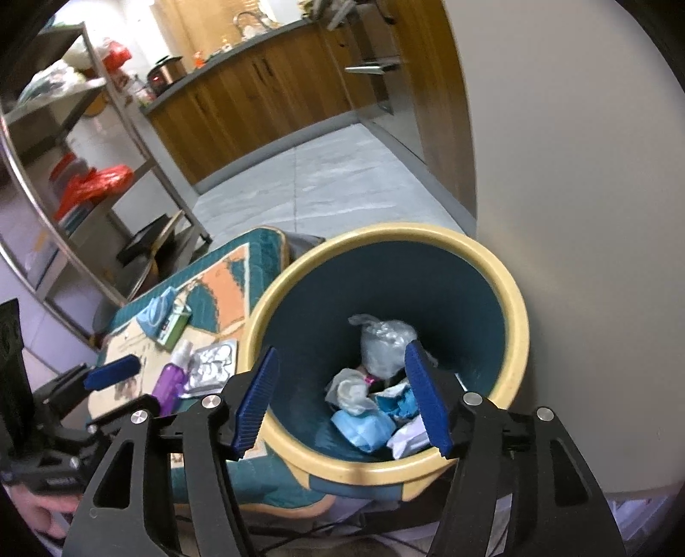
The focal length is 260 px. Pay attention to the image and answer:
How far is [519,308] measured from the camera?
171mm

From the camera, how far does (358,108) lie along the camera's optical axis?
124.9cm

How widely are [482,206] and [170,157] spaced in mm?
1862

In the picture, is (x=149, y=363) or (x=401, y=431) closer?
(x=401, y=431)

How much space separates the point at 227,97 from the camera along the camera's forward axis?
1.160 m

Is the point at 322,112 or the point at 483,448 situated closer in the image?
the point at 483,448

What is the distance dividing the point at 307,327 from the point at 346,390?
9.2 cm

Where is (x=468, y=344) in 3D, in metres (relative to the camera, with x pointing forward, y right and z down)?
(0.277, 0.144, 0.069)

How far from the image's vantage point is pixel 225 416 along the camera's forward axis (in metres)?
0.069

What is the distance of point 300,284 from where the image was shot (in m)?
0.300

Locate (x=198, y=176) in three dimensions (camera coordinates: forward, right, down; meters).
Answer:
(1.490, -0.983, -0.730)

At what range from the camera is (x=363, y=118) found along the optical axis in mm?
1257

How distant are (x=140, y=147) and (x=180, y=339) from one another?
0.830 m

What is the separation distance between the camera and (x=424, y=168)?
67.8 centimetres

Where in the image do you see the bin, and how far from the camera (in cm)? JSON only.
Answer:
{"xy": [520, 325], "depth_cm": 16.3}

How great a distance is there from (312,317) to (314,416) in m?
0.123

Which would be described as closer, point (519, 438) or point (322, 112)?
point (519, 438)

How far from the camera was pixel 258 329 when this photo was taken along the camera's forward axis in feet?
0.835
